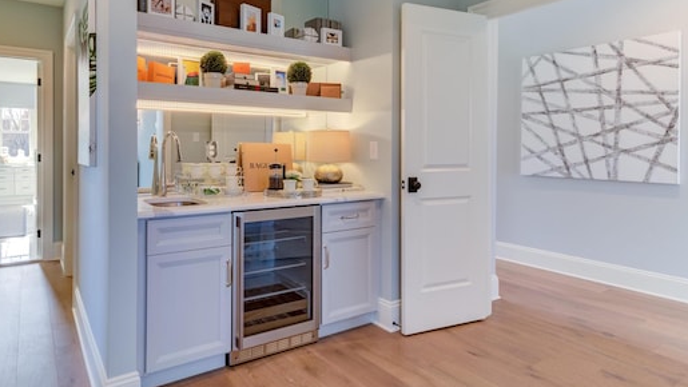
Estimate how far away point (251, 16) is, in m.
2.643
